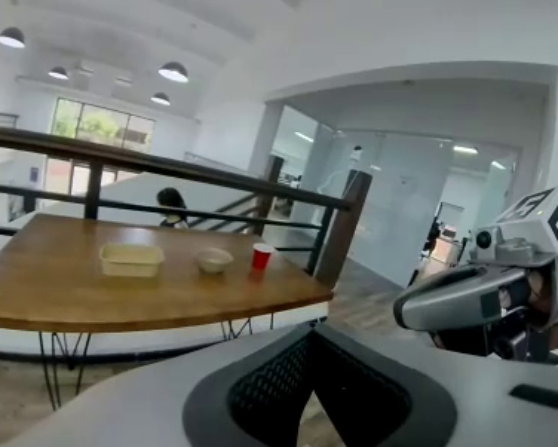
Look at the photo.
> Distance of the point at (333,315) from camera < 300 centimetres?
Yes.
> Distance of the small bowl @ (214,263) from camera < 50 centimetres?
No.
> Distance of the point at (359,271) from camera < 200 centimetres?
No.
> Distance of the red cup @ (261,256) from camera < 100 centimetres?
Yes.
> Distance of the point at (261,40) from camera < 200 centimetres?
No.
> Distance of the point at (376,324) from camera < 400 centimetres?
Yes.
